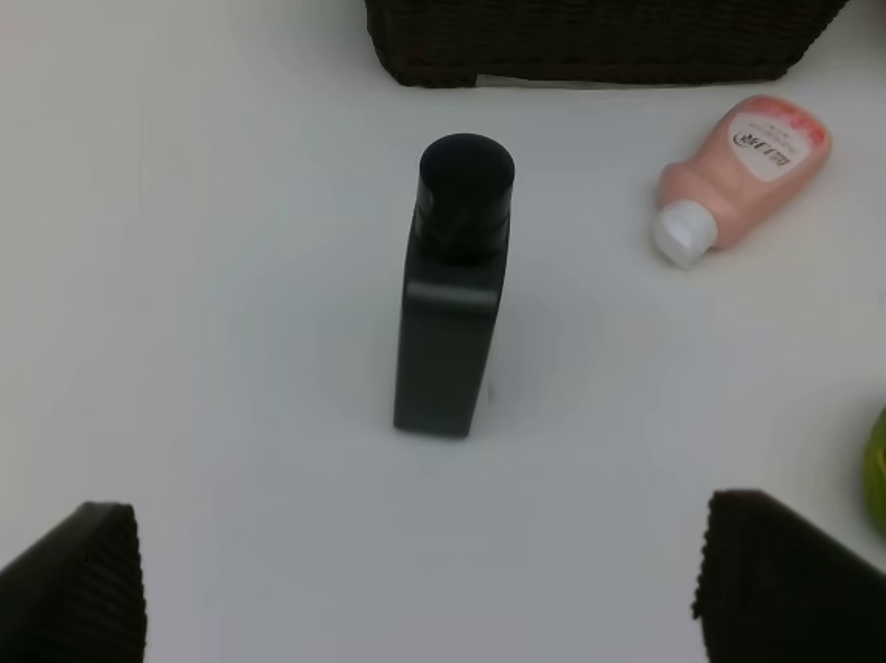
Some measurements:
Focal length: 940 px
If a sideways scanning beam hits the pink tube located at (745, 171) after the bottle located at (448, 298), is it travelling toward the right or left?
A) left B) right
B) right
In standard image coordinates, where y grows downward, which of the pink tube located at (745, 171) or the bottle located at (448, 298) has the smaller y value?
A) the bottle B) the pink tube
B) the pink tube
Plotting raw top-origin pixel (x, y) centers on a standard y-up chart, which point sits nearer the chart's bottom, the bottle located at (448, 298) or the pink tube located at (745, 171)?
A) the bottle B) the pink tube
B) the pink tube
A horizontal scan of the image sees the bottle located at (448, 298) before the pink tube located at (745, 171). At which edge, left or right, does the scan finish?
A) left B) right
B) right
